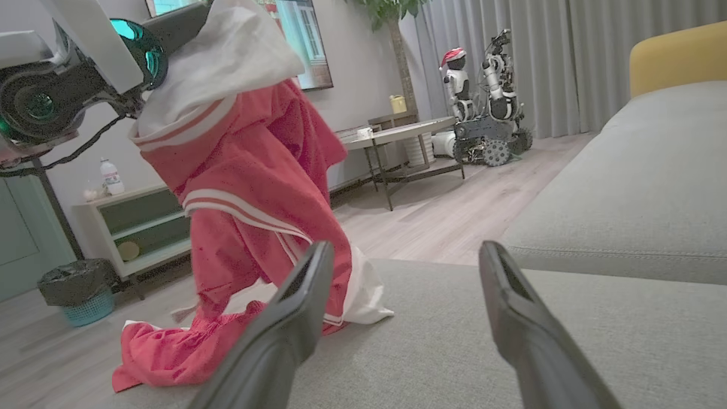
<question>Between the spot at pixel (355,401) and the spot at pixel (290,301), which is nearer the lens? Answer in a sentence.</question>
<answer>In the depth comparison of the spot at pixel (290,301) and the spot at pixel (355,401), the closer one is the spot at pixel (290,301).</answer>
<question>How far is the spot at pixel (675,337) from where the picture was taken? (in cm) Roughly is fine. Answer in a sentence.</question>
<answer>The depth of the spot at pixel (675,337) is 25 centimetres.</answer>
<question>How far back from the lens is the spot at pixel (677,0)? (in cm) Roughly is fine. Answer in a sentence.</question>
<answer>The camera sees the spot at pixel (677,0) at a depth of 253 centimetres.</answer>
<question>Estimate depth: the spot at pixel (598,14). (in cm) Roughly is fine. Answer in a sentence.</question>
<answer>Measured from the camera, the spot at pixel (598,14) is 289 centimetres away.</answer>
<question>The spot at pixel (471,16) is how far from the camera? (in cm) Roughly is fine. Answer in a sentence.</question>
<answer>Measured from the camera, the spot at pixel (471,16) is 358 centimetres away.</answer>
